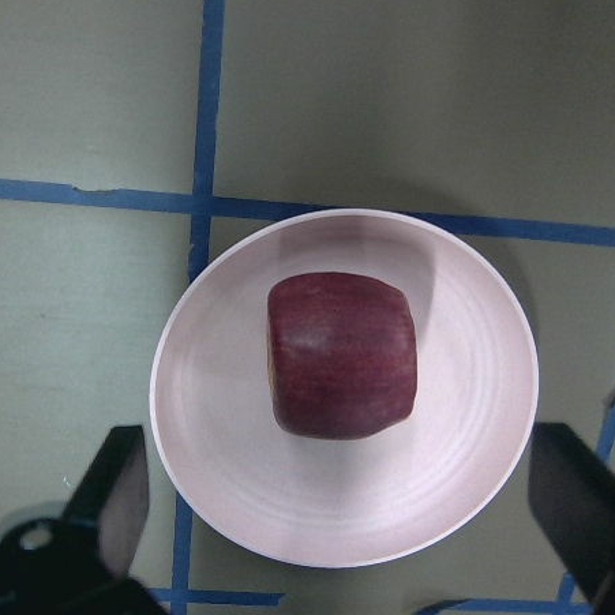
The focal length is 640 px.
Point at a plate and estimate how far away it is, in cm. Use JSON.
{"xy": [308, 502], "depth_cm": 36.3}
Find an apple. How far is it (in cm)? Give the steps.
Pixel: (341, 332)
Edge pixels: (342, 273), (342, 438)
Span in pixels = 438 - 273 = 165 px
Physical span ≈ 7.2 cm
Depth = focal length × physical span / span in pixels = 640 × 7.2 / 165 = 27.9 cm
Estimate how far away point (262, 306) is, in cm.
33.0
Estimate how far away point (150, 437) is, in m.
0.354
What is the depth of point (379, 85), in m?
0.307
